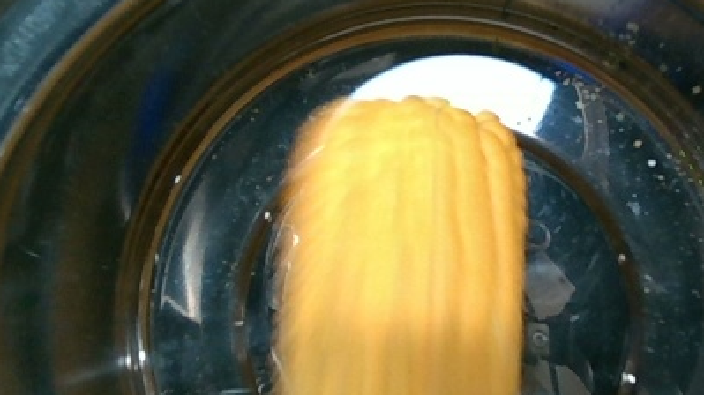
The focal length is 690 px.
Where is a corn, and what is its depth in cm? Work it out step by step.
Location: (401, 335)
Edges: (275, 345), (520, 353)
Apparent size = √((520 − 275)² + (353 − 345)²) = 245 px
Actual size ≈ 5.6 cm
Depth = focal length × actual size / apparent size = 690 × 5.6 / 245 = 15.8 cm
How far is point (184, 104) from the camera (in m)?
0.191
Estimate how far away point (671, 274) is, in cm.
21.0
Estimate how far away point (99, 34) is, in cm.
15.3
